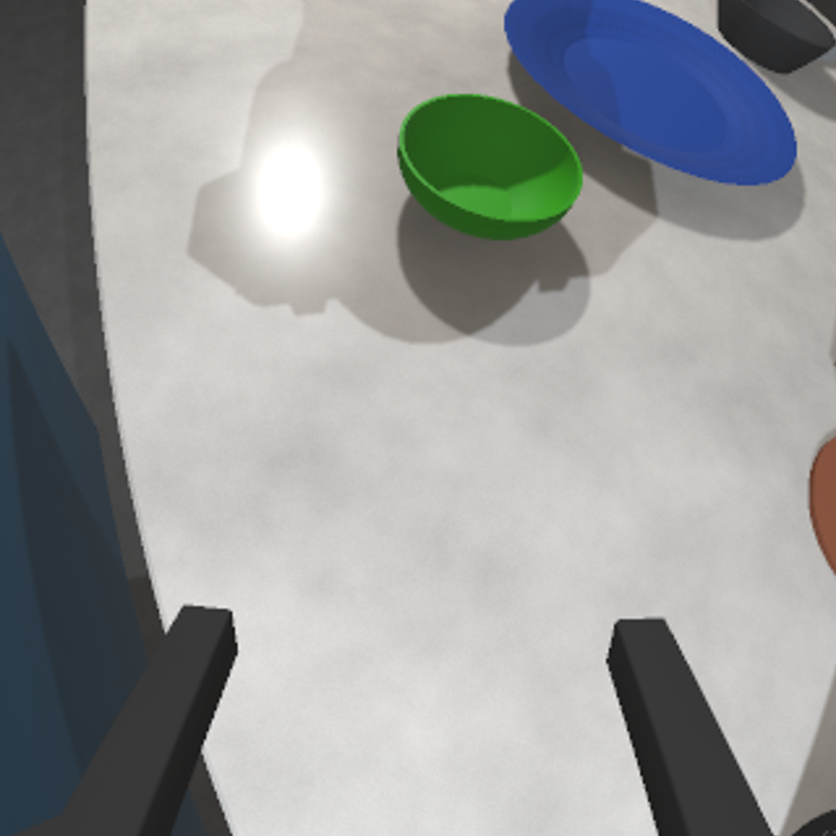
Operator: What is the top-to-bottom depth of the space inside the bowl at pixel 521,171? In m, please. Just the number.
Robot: 0.03
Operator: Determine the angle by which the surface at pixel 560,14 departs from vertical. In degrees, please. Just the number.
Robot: 66
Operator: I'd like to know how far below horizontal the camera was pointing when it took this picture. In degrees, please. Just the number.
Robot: 62
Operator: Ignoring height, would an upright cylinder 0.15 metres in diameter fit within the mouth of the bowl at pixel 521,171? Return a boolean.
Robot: false
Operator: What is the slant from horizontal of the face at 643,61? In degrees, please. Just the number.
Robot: 1
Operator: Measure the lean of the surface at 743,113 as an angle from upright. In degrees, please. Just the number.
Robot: 68
